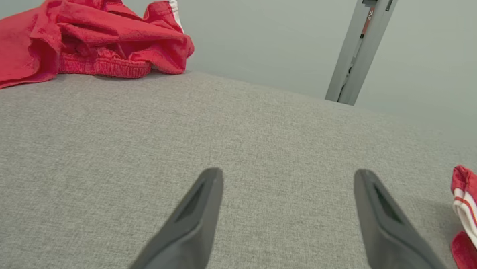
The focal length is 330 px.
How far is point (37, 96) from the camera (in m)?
0.31
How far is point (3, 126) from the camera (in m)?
0.26
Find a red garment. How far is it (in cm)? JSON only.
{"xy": [80, 35], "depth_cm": 33.9}
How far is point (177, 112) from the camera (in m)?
0.33
